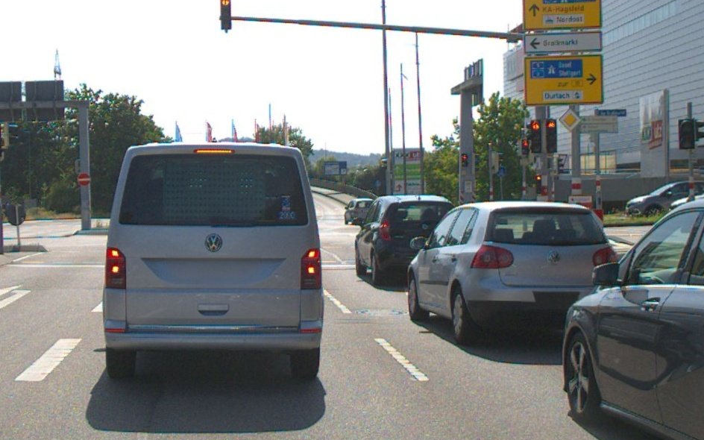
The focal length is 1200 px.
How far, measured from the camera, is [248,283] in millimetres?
9773

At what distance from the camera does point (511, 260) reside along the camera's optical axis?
41.2ft

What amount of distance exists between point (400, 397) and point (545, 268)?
3.57 meters

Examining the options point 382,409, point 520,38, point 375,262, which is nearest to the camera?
point 382,409

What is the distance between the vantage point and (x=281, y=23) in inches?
1204

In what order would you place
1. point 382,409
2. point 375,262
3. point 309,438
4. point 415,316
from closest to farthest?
1. point 309,438
2. point 382,409
3. point 415,316
4. point 375,262

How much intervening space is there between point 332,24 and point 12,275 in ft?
38.2

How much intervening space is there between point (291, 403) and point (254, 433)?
1150 mm

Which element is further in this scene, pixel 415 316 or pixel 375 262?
pixel 375 262

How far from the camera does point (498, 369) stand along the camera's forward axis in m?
11.0

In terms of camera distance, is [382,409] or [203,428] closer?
[203,428]

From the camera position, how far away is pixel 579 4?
31.0 metres

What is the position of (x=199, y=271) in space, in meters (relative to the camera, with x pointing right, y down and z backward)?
(-1.24, 0.40, -9.72)

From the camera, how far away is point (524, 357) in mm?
11831

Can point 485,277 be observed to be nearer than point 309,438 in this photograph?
No

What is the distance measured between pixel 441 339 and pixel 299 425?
5.05 meters

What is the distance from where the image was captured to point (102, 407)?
29.0 feet

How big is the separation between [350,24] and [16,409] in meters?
23.0

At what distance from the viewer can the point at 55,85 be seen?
55.5m

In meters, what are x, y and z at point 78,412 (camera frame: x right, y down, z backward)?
(-1.96, 1.32, -8.55)

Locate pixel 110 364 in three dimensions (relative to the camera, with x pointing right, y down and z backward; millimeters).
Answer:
(-2159, 1234, -10661)

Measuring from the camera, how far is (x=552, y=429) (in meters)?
8.31

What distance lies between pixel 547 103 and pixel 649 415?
76.4ft
